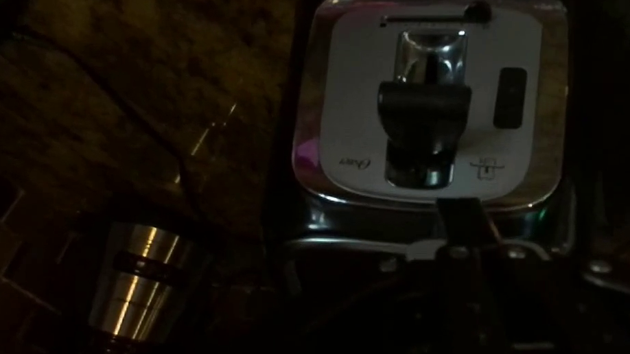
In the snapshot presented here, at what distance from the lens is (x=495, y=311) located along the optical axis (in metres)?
0.094

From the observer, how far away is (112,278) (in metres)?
0.578

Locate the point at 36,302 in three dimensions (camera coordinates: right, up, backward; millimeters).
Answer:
(-355, -161, -684)

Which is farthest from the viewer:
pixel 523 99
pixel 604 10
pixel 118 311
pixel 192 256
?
pixel 192 256

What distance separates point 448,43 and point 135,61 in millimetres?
276

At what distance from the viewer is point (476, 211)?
150 mm

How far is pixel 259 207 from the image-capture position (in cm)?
57.6

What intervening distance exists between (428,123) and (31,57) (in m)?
0.388

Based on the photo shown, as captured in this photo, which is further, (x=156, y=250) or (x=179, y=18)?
(x=156, y=250)

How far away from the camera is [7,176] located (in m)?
0.640

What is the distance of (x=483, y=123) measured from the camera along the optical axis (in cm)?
21.7

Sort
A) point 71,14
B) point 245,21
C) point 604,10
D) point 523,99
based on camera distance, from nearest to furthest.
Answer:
point 523,99 → point 604,10 → point 245,21 → point 71,14

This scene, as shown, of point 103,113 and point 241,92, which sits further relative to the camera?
point 103,113

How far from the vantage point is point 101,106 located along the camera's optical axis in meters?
0.484

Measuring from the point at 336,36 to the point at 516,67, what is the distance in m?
0.091

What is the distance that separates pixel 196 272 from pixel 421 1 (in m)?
0.463

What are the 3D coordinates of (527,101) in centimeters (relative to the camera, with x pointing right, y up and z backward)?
(9.6, 3.4, -21.9)

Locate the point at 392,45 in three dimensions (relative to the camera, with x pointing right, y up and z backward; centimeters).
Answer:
(3.9, 6.6, -24.9)

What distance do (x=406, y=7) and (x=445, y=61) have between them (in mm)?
38

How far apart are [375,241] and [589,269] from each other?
9.7cm

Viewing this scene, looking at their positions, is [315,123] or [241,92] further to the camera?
[241,92]

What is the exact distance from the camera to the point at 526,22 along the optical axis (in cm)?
24.0

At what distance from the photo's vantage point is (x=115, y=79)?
448mm
